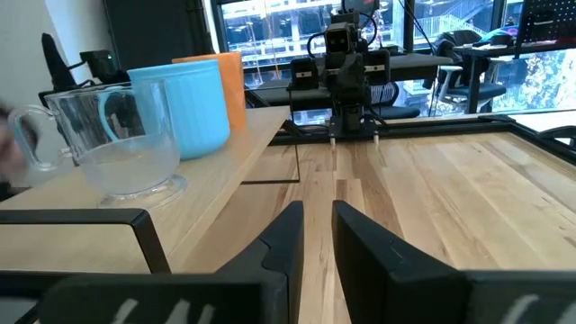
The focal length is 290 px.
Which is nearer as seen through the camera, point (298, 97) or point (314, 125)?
point (314, 125)

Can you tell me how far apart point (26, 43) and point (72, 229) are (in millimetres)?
3286

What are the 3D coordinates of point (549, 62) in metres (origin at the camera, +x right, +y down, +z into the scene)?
(2.456, -0.970, 2.771)

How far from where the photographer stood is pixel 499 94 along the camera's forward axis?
2.884 meters

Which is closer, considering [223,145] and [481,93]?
[223,145]

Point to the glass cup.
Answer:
(126,135)

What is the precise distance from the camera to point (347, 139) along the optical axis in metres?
0.740

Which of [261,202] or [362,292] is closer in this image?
[362,292]

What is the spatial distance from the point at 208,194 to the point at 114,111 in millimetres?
84

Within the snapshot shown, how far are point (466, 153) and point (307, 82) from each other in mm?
354

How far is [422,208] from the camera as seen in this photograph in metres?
0.428

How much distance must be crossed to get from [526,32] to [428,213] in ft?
7.742

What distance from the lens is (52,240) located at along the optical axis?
17.8 cm

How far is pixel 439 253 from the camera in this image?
340 millimetres

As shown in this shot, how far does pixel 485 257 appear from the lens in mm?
324

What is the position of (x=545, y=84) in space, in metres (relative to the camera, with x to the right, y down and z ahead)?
(2.489, -0.784, 2.846)

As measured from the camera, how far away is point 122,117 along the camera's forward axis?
18.9 centimetres

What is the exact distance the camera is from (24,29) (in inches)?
95.69
